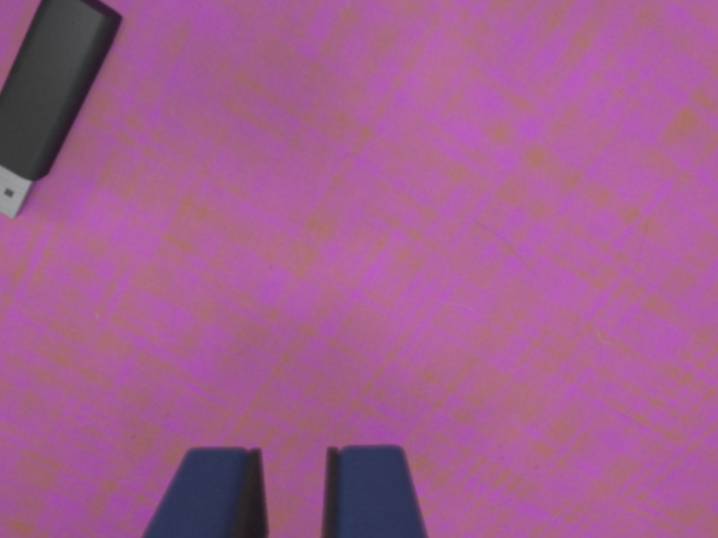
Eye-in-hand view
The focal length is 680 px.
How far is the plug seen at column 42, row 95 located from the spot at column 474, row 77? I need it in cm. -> 9.3 centimeters.
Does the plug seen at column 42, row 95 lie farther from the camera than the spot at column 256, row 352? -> No.
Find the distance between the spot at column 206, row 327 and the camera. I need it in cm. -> 17.7 centimeters.
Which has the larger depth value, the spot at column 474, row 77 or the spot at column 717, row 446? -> The spot at column 717, row 446.
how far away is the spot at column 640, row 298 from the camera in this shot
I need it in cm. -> 17.3 centimeters.
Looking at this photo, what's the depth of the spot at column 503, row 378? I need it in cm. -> 18.3 centimeters.
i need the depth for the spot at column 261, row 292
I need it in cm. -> 17.3 centimeters.
